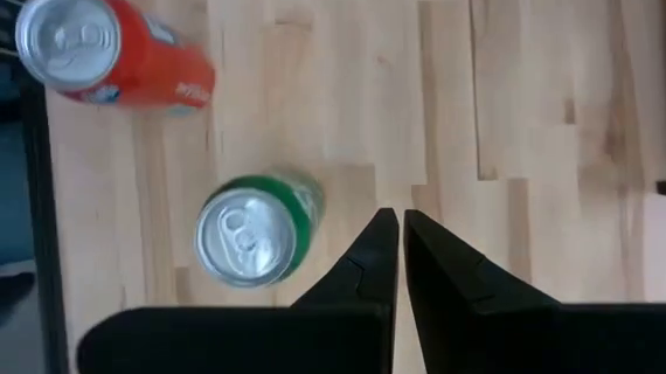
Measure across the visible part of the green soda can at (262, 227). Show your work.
True size ≈ 6.1 cm
Edge pixels: (205, 204), (309, 246)
Size in pixels = √((309 - 205)² + (246 - 204)²) = 112 px
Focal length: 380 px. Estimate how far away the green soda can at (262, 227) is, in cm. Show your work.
Distance from the camera = focal length · true size / size in pixels = 380 · 6.1 / 112 = 20.7 cm
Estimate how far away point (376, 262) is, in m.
0.072
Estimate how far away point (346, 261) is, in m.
0.072
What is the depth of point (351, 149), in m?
0.324
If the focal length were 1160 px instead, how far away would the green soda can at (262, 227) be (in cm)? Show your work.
Distance from the camera = focal length · true size / size in pixels = 1160 · 6.1 / 112 = 63.2 cm
